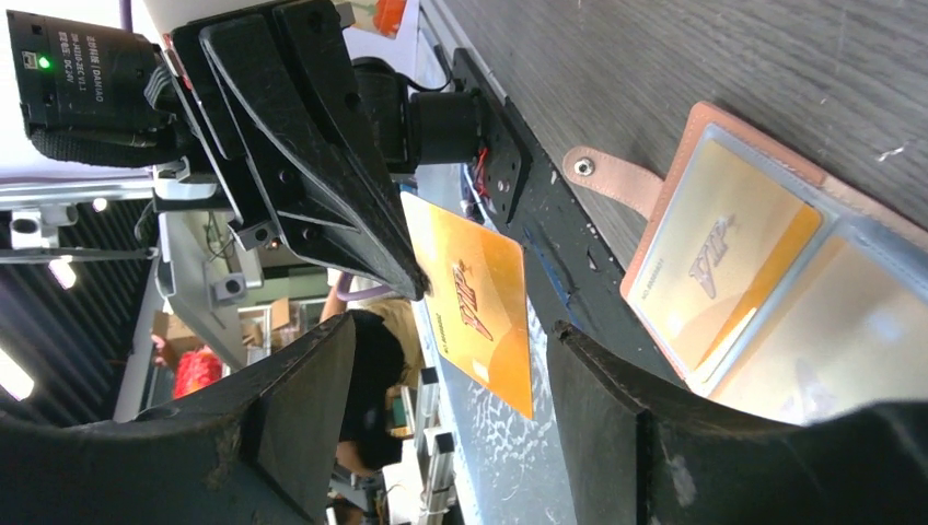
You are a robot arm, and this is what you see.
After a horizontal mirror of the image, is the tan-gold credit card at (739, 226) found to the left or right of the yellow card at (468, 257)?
left
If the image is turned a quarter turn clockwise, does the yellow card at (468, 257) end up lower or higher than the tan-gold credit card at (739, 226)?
higher
